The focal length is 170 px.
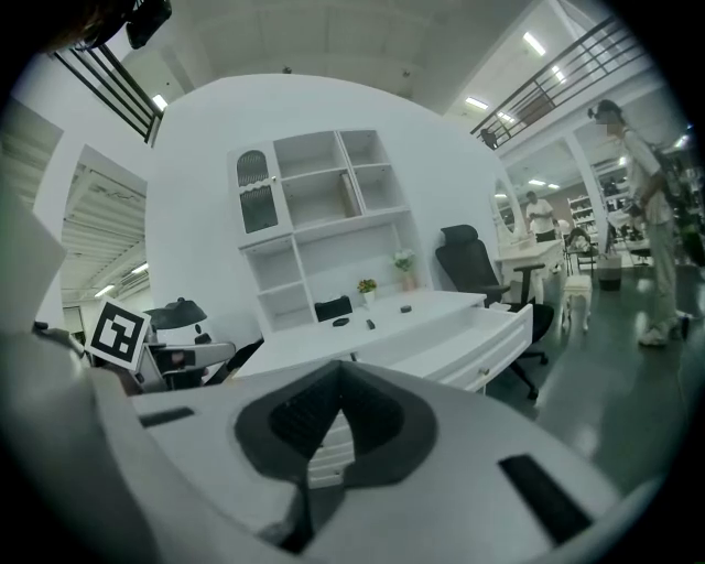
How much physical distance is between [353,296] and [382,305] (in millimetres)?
258

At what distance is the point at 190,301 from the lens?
0.750 m

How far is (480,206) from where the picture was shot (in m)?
1.301

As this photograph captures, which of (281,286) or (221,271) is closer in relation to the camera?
(281,286)

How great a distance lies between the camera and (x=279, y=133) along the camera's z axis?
3.291ft

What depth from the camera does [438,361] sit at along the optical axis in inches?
18.84

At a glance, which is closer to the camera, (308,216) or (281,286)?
(281,286)

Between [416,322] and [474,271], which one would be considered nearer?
[416,322]

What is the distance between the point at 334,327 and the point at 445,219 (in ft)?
4.027

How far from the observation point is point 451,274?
3.500 feet

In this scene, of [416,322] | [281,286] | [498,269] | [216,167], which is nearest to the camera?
[416,322]

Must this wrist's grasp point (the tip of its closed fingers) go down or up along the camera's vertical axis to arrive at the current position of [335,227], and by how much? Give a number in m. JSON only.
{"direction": "up", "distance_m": 0.368}

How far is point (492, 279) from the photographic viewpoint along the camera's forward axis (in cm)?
107.2

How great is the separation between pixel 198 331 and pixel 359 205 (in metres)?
1.124

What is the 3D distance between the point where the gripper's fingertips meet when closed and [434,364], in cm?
52.4

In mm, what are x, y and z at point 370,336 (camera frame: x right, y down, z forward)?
(89, 188, 555)

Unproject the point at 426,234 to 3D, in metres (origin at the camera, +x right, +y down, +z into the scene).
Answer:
(0.626, -0.368, 1.169)

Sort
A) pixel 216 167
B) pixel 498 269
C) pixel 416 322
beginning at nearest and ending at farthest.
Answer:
pixel 416 322
pixel 216 167
pixel 498 269

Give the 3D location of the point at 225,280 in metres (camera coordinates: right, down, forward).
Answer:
(-0.799, -0.012, 0.974)

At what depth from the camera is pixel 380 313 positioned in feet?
2.590

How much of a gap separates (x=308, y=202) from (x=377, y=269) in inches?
25.96

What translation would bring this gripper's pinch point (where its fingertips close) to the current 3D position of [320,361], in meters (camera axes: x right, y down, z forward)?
(-0.070, 0.193, 0.375)

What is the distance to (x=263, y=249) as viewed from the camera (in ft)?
2.884

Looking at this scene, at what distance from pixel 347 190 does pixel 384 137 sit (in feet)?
2.680

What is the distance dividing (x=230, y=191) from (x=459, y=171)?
1.916m

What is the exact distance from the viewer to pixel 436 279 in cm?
118.0

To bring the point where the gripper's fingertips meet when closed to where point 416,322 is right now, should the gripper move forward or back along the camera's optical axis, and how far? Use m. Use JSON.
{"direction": "forward", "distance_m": 0.449}
